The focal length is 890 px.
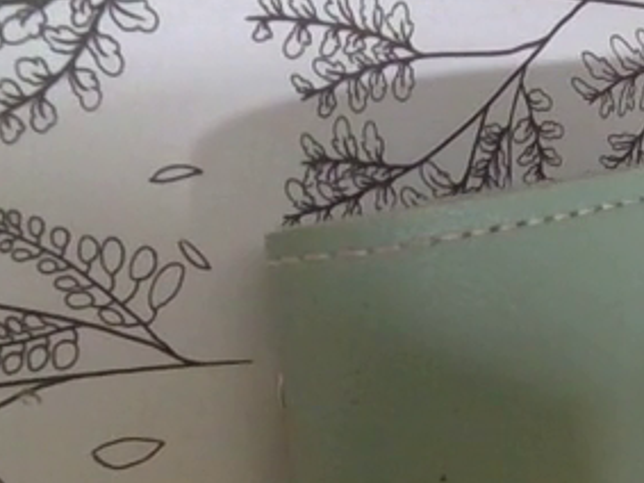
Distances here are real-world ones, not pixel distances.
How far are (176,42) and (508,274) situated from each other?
0.127ft

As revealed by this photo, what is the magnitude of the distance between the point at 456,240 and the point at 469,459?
0.021 m

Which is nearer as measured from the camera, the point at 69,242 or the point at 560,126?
the point at 69,242

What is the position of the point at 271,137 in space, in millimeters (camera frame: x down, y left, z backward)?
(-10, 5, -94)

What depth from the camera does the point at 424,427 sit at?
0.263ft

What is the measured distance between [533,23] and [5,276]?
0.065 meters

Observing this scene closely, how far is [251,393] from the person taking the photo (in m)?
0.093

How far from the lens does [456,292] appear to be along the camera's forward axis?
0.081m

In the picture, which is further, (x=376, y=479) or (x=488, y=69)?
(x=488, y=69)

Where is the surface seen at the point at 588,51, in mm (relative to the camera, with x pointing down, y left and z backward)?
(-23, -33, -110)

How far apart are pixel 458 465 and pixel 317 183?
0.109ft

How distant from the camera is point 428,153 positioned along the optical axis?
10.1 cm

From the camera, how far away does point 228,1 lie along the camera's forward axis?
0.301ft

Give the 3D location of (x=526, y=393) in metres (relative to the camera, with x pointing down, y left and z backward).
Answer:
(0.015, -0.020, -0.083)

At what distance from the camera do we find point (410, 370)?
80mm

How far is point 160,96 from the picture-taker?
0.089 meters

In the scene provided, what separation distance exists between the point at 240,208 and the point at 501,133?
0.033 meters

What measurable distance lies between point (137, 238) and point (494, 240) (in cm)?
3.4

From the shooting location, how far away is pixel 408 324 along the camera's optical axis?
0.260ft

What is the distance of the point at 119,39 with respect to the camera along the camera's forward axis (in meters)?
0.087

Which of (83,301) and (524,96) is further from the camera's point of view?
(524,96)
